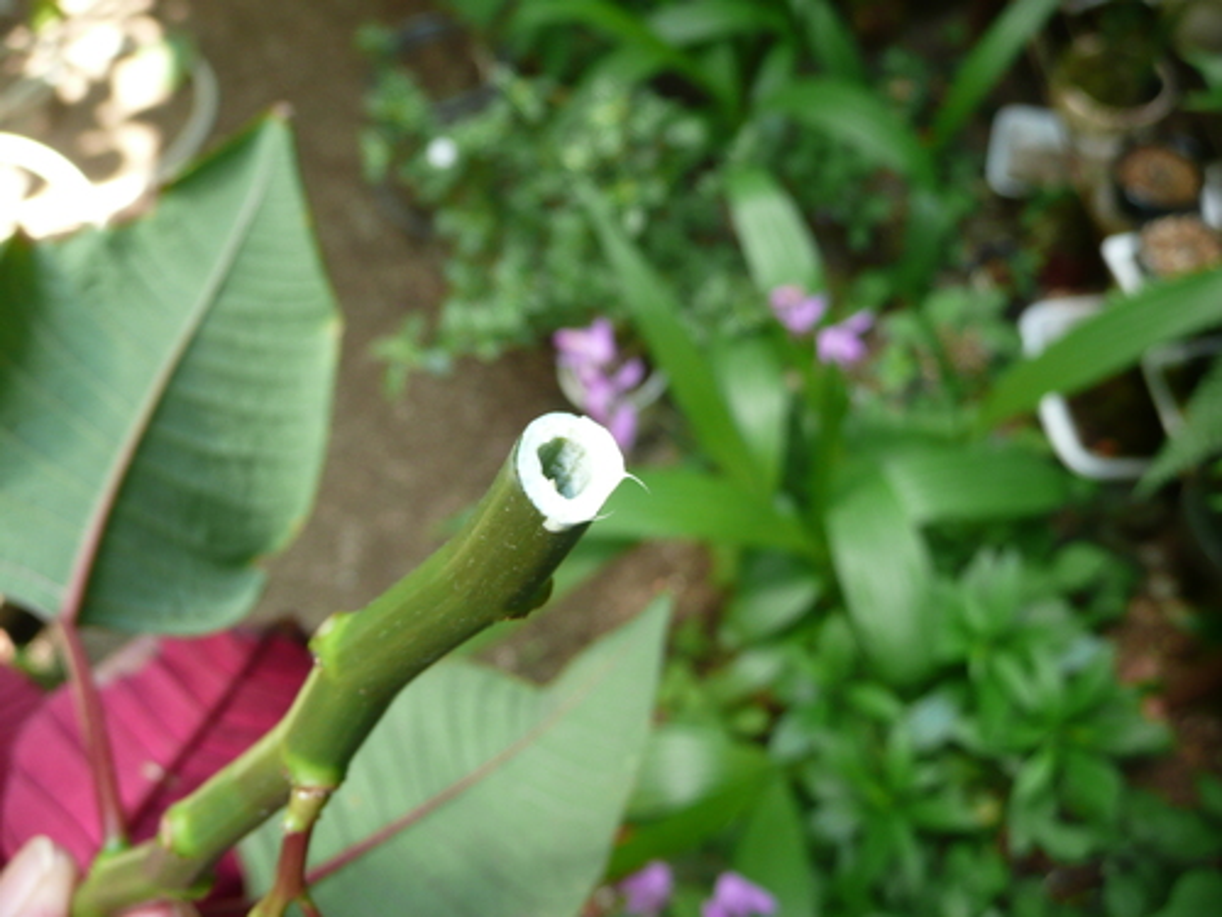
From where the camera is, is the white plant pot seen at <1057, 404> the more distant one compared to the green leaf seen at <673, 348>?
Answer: yes
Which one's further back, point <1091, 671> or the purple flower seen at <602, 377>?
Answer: the purple flower seen at <602, 377>
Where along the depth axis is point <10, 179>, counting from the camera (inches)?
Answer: 36.5 inches
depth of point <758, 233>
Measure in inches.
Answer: 28.4 inches
